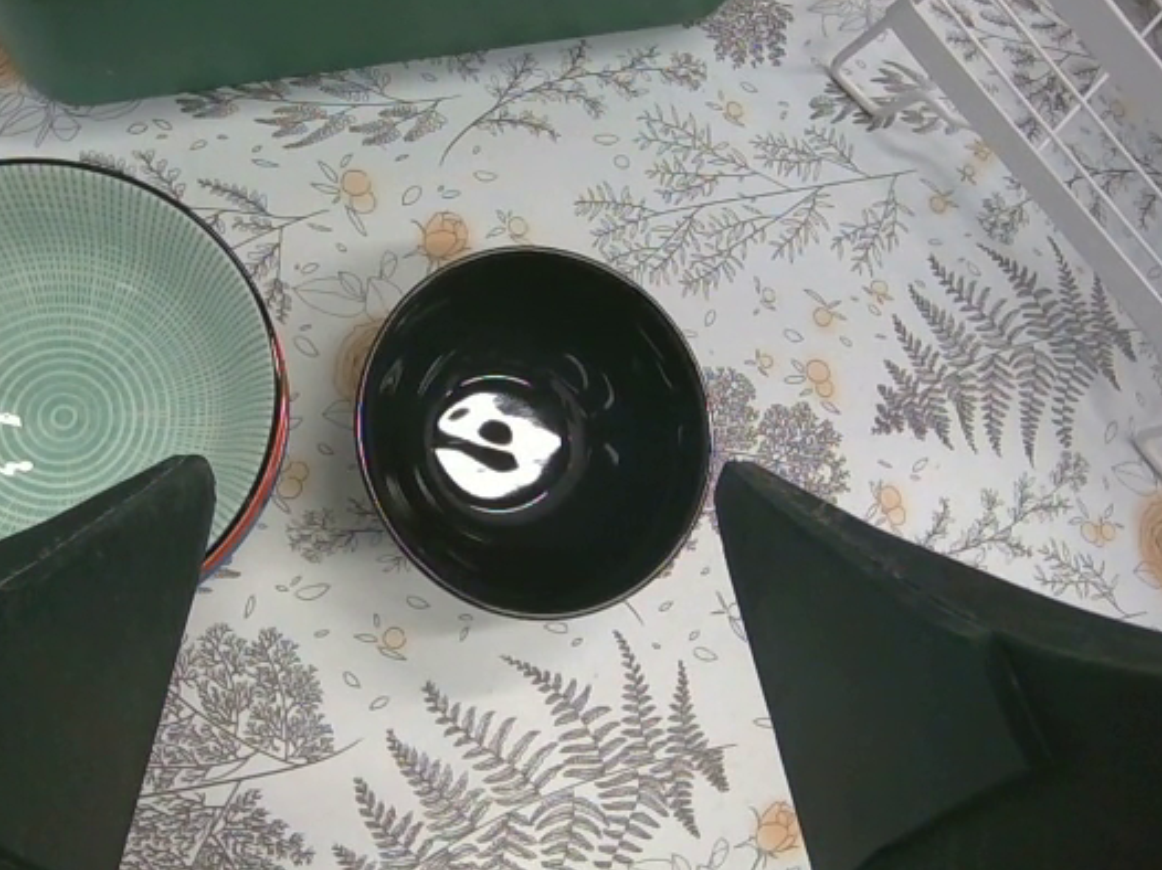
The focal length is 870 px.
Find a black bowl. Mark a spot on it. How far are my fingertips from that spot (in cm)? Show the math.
Where the fingertips would meet: at (462, 479), depth ≈ 14.9 cm
Black bowl: at (535, 420), depth ≈ 30.3 cm
Forward = object depth - fingertip depth = 30.3 - 14.9 = 15.4 cm
Right of the fingertips ≈ 2.4 cm
Down from the fingertips ≈ -0.2 cm
Straight-line distance = sqrt(forward^2 + right^2 + down^2) = sqrt(15.4^2 + 2.4^2 + (-0.2)^2) = 15.6 cm
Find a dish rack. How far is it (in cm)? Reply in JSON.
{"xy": [1099, 14], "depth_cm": 28.8}
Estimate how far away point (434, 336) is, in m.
0.28
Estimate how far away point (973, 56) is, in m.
0.41
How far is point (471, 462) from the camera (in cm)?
29.9
